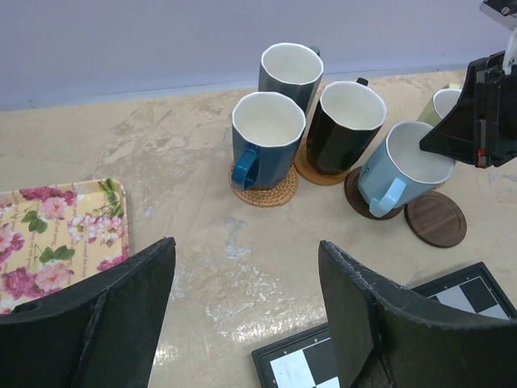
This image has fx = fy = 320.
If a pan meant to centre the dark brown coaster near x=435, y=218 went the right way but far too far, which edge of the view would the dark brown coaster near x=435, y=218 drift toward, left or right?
left

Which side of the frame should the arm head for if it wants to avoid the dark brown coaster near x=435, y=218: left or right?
left

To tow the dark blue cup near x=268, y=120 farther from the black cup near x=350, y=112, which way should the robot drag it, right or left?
left

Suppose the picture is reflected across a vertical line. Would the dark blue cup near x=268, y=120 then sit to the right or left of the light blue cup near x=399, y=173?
right

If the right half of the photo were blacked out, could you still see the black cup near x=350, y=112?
no

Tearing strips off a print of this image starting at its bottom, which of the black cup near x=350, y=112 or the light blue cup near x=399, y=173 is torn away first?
the light blue cup

